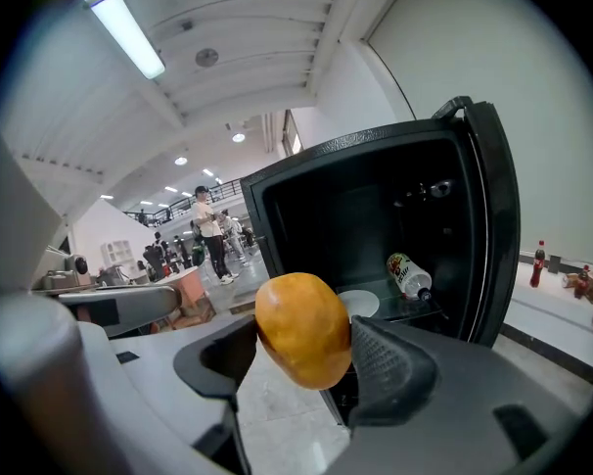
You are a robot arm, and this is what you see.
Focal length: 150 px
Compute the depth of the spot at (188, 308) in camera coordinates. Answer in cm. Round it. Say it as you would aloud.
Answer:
One hundred eighty centimetres
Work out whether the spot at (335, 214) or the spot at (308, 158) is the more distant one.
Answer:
The spot at (335, 214)
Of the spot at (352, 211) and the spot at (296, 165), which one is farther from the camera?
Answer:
The spot at (352, 211)
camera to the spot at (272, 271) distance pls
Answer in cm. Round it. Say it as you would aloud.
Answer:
Twenty-seven centimetres
